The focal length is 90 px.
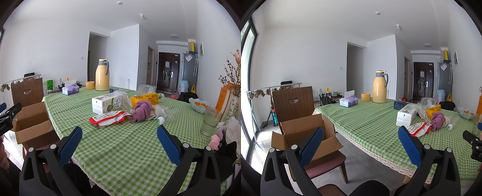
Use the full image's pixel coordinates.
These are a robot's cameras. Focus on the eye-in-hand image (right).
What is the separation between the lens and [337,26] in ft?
7.066

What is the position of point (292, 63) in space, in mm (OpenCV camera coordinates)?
(-1773, -981, 1804)

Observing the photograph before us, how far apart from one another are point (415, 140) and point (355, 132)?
0.318m

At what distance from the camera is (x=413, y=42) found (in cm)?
280.4

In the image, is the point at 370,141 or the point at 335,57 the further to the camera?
the point at 335,57

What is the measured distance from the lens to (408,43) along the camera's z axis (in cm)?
311.1

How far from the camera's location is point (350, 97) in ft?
2.497

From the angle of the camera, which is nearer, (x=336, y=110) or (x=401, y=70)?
(x=336, y=110)

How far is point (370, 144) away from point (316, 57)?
9.010 ft

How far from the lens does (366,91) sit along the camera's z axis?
3965mm

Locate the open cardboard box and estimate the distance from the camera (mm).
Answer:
[304,133], 483 mm

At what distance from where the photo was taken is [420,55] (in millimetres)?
3753

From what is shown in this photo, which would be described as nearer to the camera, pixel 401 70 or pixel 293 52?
pixel 293 52

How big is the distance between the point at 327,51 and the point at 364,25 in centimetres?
143.3

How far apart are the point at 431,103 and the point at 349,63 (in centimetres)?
445.9

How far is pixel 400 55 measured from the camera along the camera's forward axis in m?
2.984

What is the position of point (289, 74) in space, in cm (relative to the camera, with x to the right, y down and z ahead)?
(-181.9, -68.2, 181.0)

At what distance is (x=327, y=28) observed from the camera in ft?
7.082
